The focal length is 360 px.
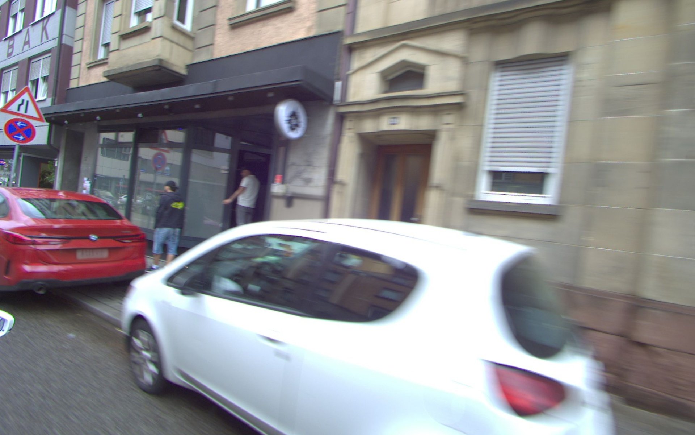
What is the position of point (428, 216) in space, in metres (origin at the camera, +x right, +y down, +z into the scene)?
(1.04, -0.14, 4.72)

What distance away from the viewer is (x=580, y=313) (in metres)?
3.82

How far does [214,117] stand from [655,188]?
7162mm

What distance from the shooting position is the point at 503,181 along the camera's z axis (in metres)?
4.88

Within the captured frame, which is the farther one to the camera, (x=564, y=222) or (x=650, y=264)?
(x=564, y=222)

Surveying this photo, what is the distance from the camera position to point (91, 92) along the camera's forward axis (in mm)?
10408

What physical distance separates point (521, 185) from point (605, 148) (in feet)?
3.43

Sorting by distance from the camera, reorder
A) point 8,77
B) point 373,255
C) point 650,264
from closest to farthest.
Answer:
point 373,255, point 650,264, point 8,77

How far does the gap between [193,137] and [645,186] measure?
25.6ft

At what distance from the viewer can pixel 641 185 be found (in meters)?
3.65

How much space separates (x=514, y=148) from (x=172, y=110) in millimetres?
6684

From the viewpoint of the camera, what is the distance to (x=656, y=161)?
11.8 feet

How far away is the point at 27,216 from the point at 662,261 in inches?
276

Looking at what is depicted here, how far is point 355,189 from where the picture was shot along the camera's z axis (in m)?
5.80

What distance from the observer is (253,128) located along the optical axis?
25.3 ft

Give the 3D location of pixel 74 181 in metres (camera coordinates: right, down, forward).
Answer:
(-8.83, -1.42, 11.46)

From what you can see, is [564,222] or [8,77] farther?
[8,77]

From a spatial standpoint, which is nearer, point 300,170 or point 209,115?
point 300,170

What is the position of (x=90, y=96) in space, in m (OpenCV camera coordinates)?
(-7.50, -3.63, 10.35)

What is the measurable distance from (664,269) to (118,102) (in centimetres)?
967

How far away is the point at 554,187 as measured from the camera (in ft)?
14.2

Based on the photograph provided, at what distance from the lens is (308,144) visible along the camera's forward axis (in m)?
5.94

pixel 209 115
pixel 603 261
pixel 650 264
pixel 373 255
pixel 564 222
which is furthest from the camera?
pixel 209 115
